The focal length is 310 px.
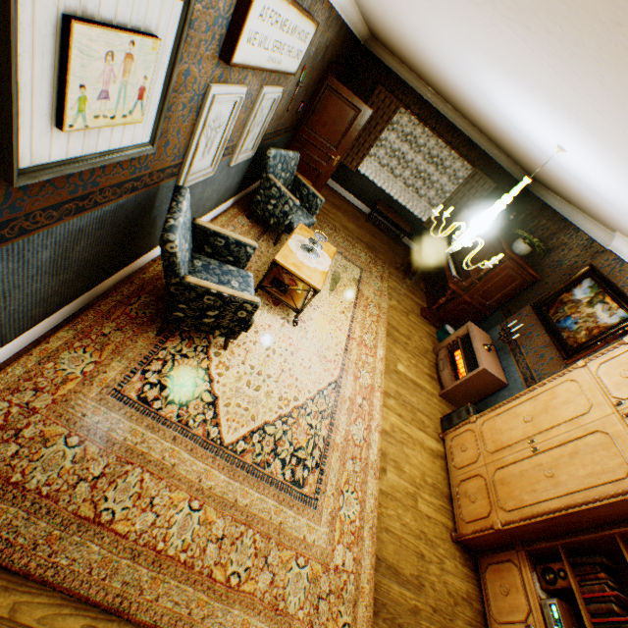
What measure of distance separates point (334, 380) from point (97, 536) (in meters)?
2.68

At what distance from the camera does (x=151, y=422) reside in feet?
8.35

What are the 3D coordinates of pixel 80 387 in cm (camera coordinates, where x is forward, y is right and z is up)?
(243, -180, -57)

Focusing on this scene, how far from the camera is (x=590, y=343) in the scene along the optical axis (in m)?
4.05

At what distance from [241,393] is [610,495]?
329 centimetres

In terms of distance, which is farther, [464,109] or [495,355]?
[464,109]

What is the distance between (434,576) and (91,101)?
4.54m

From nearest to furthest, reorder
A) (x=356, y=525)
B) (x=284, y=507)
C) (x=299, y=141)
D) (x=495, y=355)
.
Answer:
(x=284, y=507), (x=356, y=525), (x=495, y=355), (x=299, y=141)

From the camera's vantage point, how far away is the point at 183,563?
211 cm

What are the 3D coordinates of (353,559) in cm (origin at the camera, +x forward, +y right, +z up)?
(274, 35, -214)

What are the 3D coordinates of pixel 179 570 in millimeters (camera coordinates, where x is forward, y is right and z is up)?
(2076, -892, -1697)

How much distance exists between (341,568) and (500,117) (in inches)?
191

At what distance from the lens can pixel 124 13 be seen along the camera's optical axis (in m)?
1.43

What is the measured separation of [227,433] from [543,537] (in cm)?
319

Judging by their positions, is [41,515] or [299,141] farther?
[299,141]

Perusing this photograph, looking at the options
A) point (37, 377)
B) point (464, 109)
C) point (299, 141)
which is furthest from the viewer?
point (299, 141)

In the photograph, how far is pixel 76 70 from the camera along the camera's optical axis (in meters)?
1.34

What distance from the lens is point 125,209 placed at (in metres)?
2.55

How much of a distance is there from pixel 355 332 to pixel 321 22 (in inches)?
165

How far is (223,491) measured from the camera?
251 centimetres

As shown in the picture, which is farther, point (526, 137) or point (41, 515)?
point (526, 137)

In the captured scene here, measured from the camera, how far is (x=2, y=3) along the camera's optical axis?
40.1 inches

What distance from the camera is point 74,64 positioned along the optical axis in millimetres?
1317
